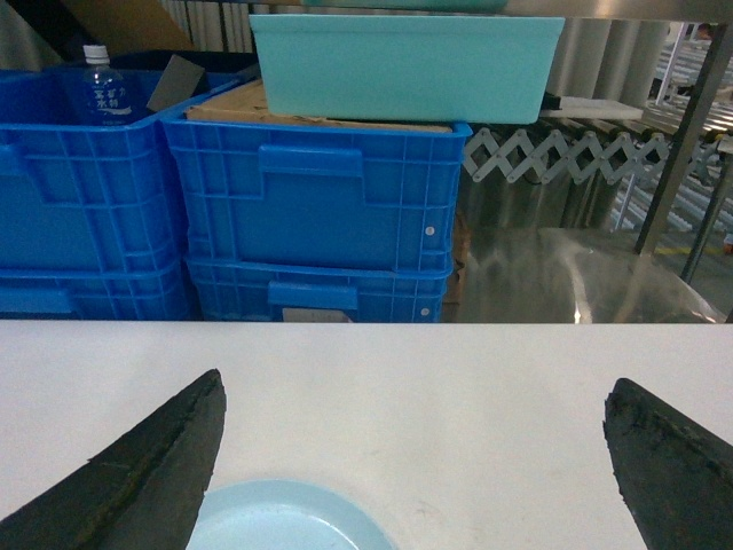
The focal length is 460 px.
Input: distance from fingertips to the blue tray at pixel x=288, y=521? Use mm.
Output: 262 millimeters
